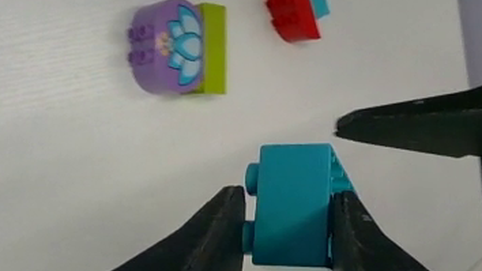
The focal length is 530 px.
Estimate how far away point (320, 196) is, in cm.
13.3
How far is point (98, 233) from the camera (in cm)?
34.8
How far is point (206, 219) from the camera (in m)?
0.12
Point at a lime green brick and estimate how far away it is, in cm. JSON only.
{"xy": [214, 12], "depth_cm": 37.2}
